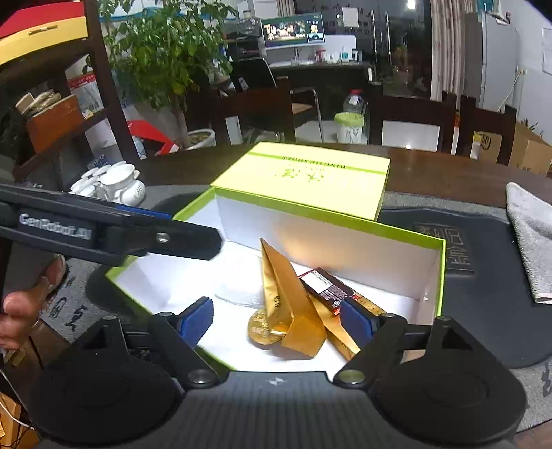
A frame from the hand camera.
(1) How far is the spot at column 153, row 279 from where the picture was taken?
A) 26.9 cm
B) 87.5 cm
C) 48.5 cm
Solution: A)
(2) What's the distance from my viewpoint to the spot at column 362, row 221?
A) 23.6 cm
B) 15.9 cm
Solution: A)
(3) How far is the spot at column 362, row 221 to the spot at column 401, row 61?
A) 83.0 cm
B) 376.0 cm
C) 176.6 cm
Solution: B)
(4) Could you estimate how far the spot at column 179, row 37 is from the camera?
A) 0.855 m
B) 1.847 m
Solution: A)
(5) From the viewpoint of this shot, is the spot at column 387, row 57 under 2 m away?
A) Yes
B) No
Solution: B)
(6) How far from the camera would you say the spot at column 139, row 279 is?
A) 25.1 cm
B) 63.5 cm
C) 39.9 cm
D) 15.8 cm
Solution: A)
